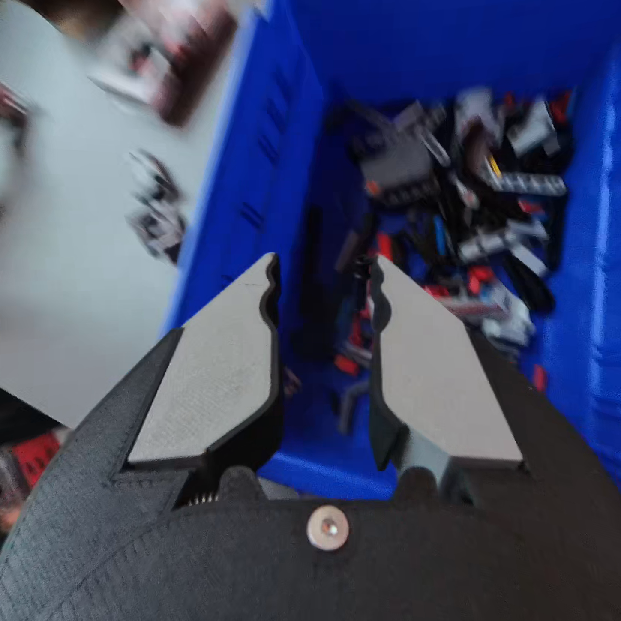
Question: please estimate depth for the spot at pixel 238,73
Answer in metres.
Answer: 0.188 meters

Question: Depth estimate for the spot at pixel 433,16, please. Answer in metres.
Answer: 0.195 meters

Question: Measured from the camera, is the spot at pixel 95,191 farther than the spot at pixel 280,524? (yes/no)
Answer: yes

Question: I'm trying to tell which is farther from the camera, the spot at pixel 439,292 or the spot at pixel 447,355.
Answer: the spot at pixel 439,292

Question: Depth to the spot at pixel 586,272, please. Answer in metres.
Answer: 0.182 meters

Question: What is the Euclidean distance between the spot at pixel 238,73 and the spot at pixel 447,355, in metres?
Answer: 0.192 meters

Question: The spot at pixel 95,191 to the spot at pixel 280,524, how far, in metres?
Answer: 0.388 meters

